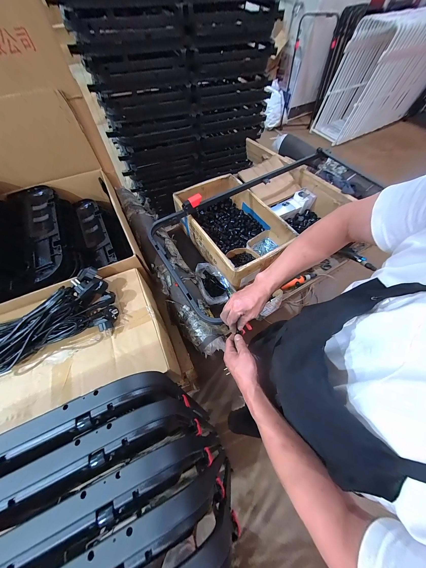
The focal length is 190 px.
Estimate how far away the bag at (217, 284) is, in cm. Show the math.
Edges: (197, 265), (225, 302)
True size ≈ 19.6 cm
Size in pixels = sqrt((225 - 197)^2 + (302 - 265)^2) = 46 px
Distance from the camera = focal length * true size / size in pixels = 190 * 19.6 / 46 = 81.0 cm
